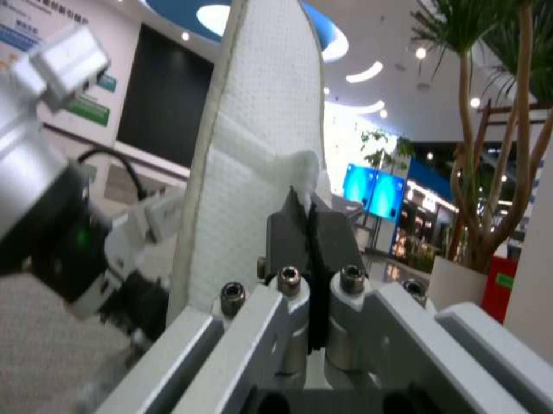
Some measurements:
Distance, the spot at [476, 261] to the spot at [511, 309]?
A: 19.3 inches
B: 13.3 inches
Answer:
A
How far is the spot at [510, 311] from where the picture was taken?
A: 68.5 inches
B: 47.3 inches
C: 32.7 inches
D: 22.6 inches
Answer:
B
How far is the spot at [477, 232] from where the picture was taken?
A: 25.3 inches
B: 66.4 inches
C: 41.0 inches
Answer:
B
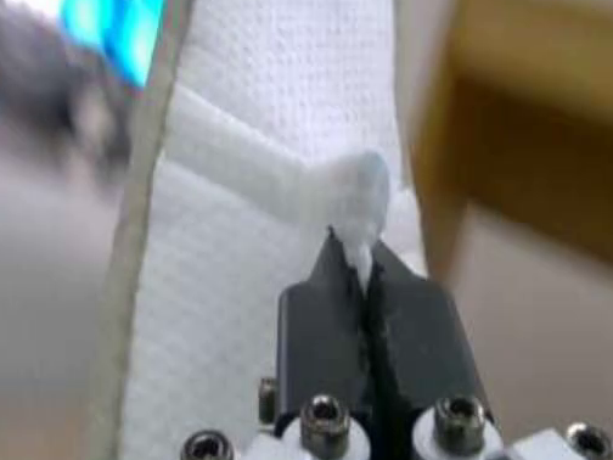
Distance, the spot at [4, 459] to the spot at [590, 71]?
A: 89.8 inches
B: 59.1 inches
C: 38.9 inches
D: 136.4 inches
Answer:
C
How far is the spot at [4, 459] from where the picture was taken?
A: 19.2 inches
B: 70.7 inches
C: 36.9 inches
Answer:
C
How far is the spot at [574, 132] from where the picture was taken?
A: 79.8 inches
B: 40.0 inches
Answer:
B
